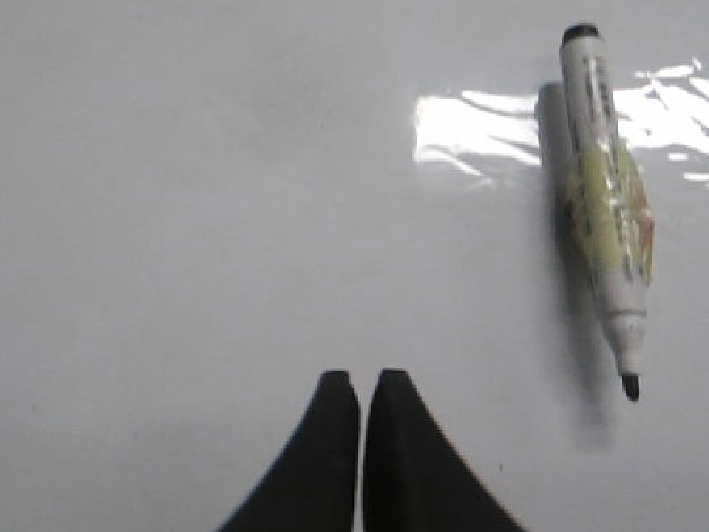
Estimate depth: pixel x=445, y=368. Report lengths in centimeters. Roughly 26.0 cm
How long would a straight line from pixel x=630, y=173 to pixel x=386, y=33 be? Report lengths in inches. Roughly 4.4 in
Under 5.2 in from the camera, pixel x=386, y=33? Nope
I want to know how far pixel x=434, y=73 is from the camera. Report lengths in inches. Roughly 11.6 in
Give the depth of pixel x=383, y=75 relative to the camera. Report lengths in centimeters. Roughly 29.5 cm
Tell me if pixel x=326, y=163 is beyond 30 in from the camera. Nope
